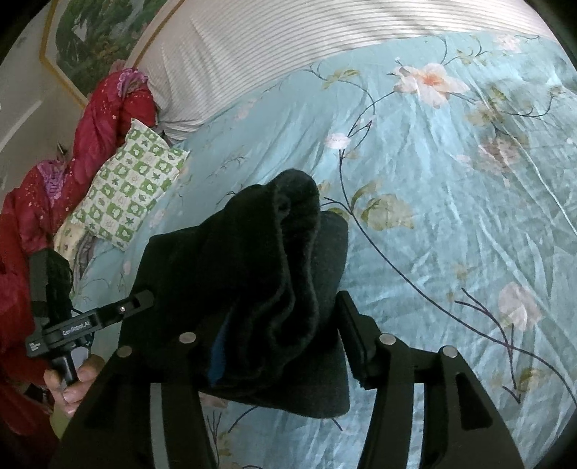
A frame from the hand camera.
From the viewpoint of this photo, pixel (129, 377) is 4.7 cm away.
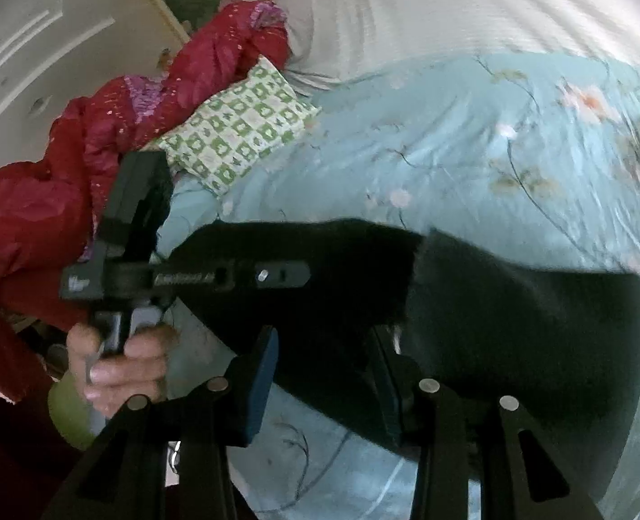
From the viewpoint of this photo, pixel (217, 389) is 7.3 cm away.
